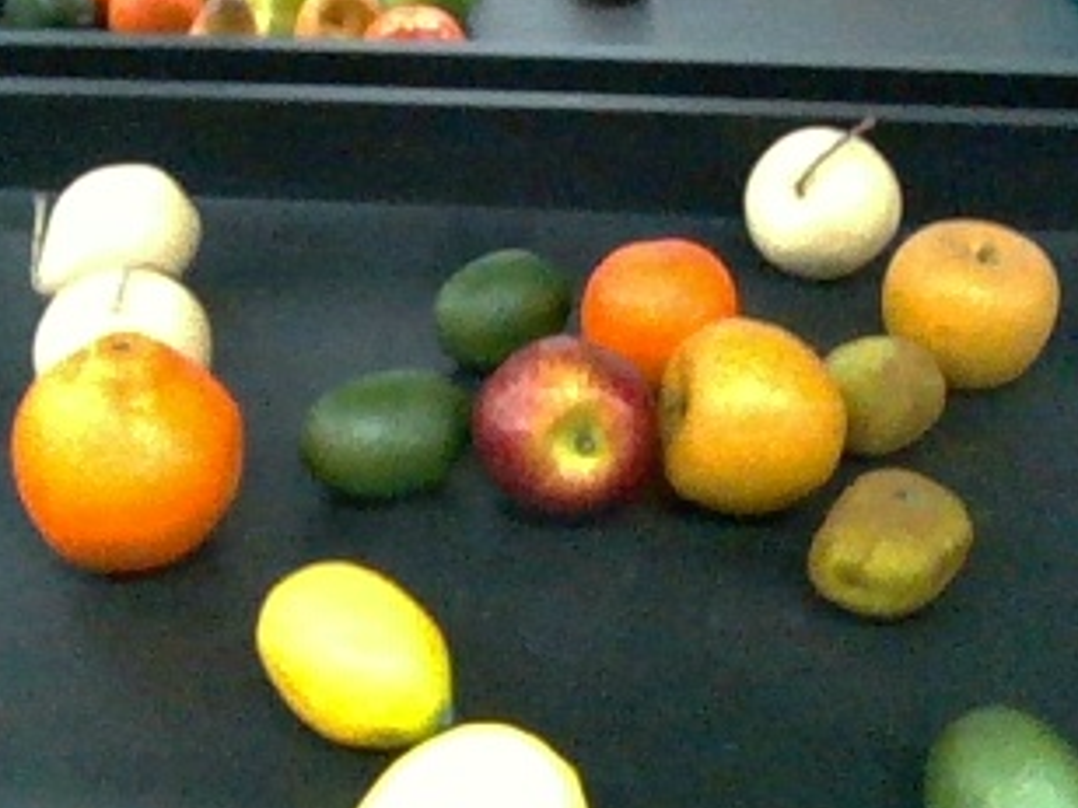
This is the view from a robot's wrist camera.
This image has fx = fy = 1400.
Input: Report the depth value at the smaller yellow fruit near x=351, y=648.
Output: 52 cm
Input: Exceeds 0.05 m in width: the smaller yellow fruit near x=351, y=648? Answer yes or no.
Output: yes
